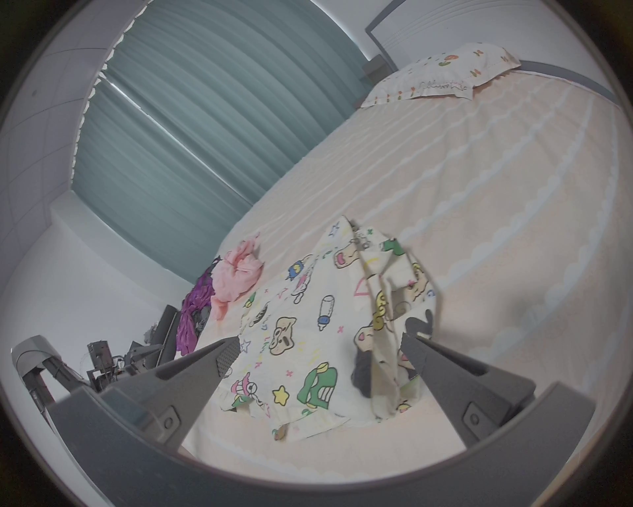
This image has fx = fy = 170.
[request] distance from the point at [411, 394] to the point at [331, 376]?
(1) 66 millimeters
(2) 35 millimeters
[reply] (1) 66 millimeters
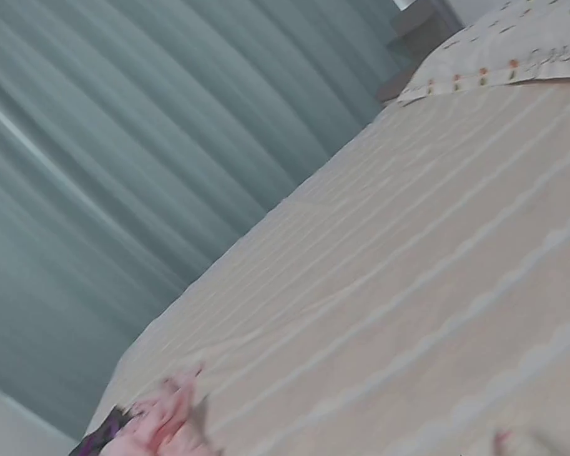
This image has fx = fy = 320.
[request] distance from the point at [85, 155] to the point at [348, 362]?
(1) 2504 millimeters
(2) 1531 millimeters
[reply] (2) 1531 millimeters
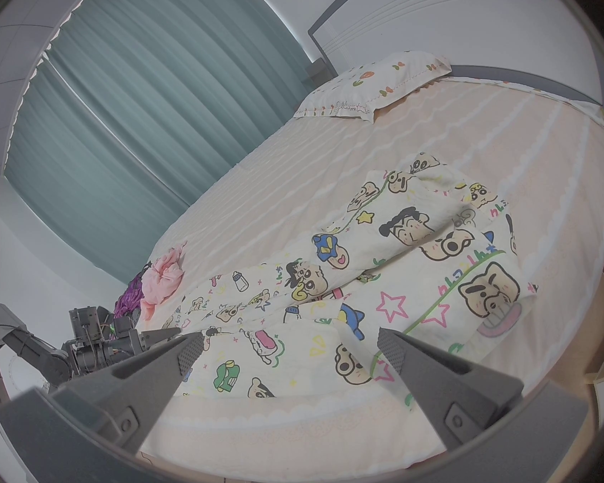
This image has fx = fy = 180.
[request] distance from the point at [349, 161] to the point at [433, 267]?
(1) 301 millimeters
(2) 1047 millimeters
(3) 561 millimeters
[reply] (1) 301 millimeters
